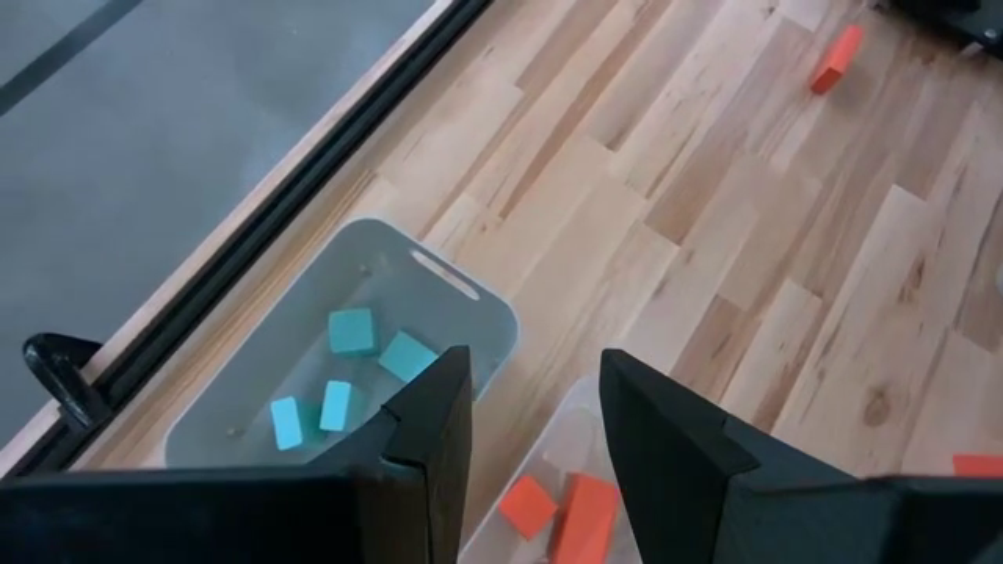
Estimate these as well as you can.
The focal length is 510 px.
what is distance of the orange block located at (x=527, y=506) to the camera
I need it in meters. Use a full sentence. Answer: Along the camera's viewing axis, the orange block located at (x=527, y=506) is 0.333 meters out.
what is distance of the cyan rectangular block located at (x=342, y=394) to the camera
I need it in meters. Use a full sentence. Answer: Along the camera's viewing axis, the cyan rectangular block located at (x=342, y=394) is 0.317 meters out.
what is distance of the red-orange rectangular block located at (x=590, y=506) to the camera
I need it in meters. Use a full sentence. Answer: Along the camera's viewing axis, the red-orange rectangular block located at (x=590, y=506) is 0.334 meters out.
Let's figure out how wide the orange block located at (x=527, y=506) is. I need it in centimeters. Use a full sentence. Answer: The physical width of the orange block located at (x=527, y=506) comes out to 2.8 centimeters.
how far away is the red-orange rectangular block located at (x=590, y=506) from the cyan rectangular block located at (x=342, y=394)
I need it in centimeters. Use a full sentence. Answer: The actual distance between the cyan rectangular block located at (x=342, y=394) and the red-orange rectangular block located at (x=590, y=506) is close to 17.7 centimeters.
